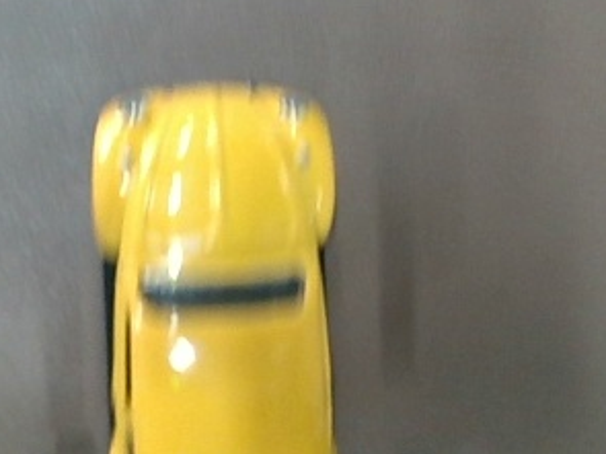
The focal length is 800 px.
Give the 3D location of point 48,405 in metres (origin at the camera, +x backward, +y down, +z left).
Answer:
(-0.166, 0.037, 0.053)

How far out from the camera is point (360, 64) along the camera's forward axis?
0.170 meters

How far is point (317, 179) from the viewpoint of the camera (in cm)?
13.9

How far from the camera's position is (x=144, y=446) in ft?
0.434

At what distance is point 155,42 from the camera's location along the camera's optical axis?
6.43 inches

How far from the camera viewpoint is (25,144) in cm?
16.1

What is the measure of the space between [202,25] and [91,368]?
0.247 ft

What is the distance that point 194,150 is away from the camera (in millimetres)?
130

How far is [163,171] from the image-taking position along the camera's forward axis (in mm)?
130

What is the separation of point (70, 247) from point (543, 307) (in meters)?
0.104

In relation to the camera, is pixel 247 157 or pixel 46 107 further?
pixel 46 107

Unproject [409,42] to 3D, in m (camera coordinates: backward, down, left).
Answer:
(-0.172, -0.040, -0.023)

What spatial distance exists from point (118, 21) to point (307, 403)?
0.086m

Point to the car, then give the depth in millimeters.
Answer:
(218, 356), 130 millimeters

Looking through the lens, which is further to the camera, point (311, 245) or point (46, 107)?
point (46, 107)

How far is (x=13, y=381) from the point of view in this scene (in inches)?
6.47

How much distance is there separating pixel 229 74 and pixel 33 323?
6.6 centimetres
